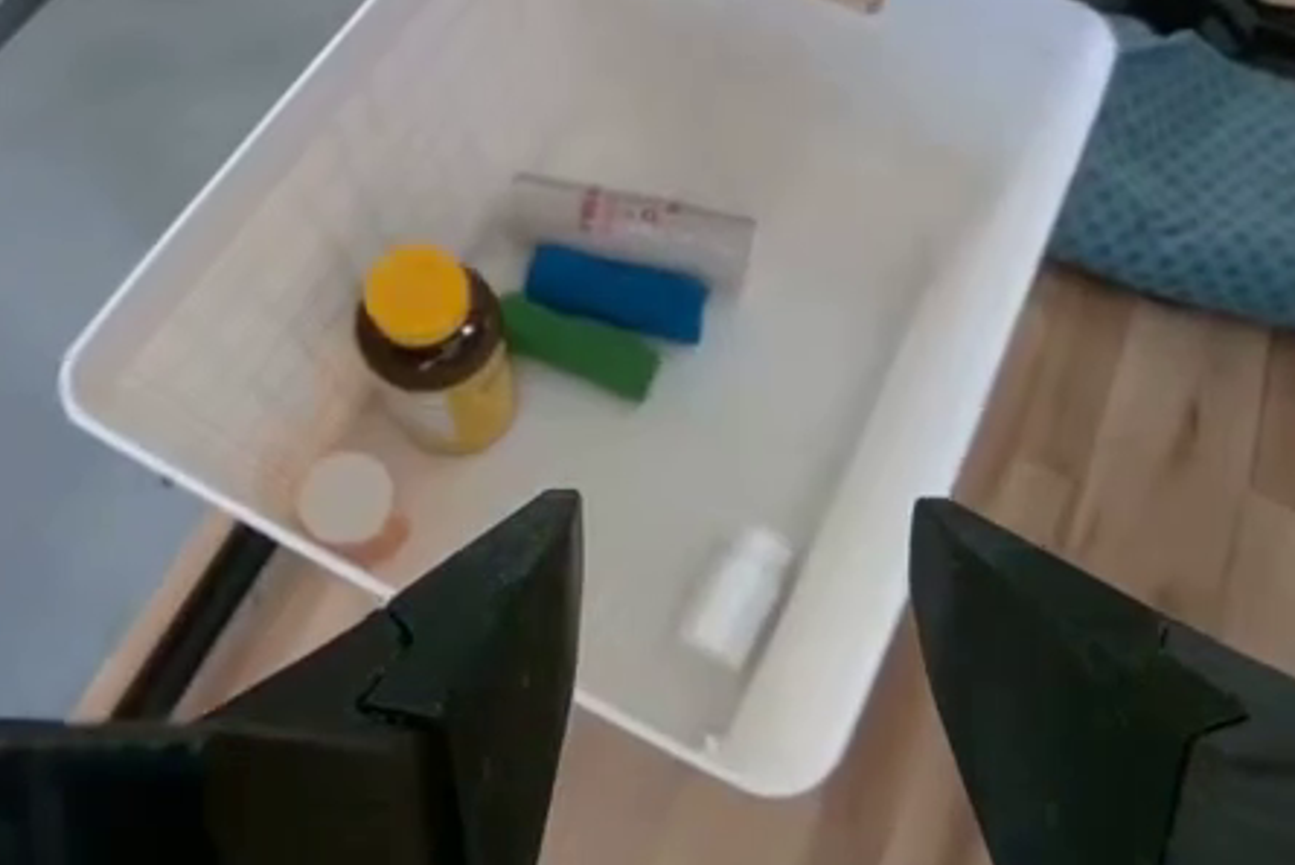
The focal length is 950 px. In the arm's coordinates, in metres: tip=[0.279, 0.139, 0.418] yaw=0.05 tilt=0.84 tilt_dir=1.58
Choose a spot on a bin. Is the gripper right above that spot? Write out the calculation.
Bin: at (205, 327)
Where the gripper would land: (665, 803)
Offset right in the picture ~ -0.194 m
Offset up in the picture ~ 0.165 m
Picture right, in the arm's axes = (cos(yaw), sin(yaw)) = (cos(0.05), sin(0.05)) = (0.999, 0.050)
Picture up, in the arm's axes = (-sin(yaw), cos(yaw)) = (-0.050, 0.999)
Move = offset right * picture right + offset up * picture up = -0.194 * (0.999, 0.050) + 0.165 * (-0.050, 0.999) = (-0.202, 0.155) m
Goal = tip + move = (0.279, 0.139) + (-0.202, 0.155) = (0.077, 0.294) m
Length of the move = sqrt((-0.202)**2 + 0.155**2) = 0.255 m
Lined up (within 0.02 m)? 0.255 >= 0.02, so no
